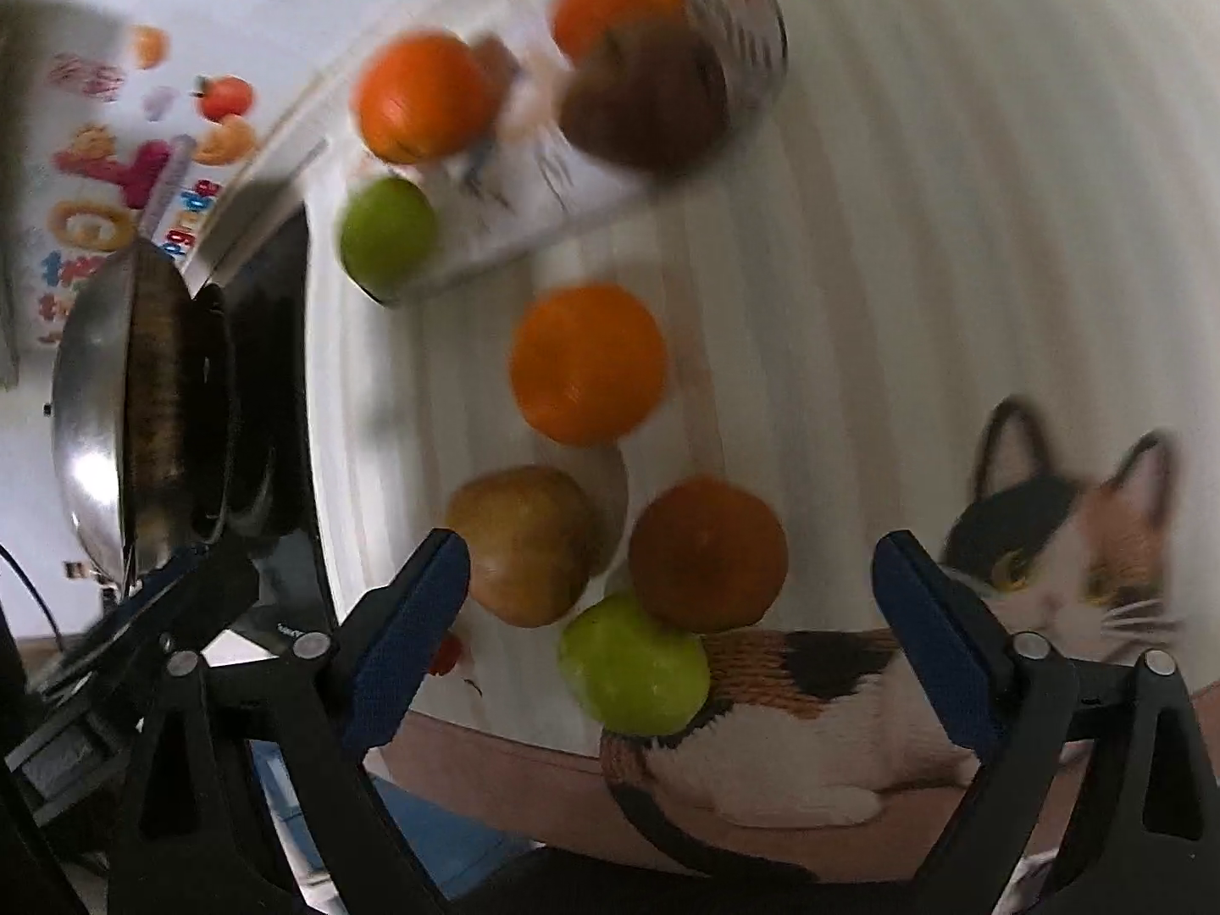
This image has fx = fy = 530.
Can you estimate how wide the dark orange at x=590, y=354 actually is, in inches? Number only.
2.3
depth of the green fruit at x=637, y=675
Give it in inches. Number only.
6.5
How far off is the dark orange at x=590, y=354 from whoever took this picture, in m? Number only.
0.177
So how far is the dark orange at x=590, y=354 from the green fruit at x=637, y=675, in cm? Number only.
11.5
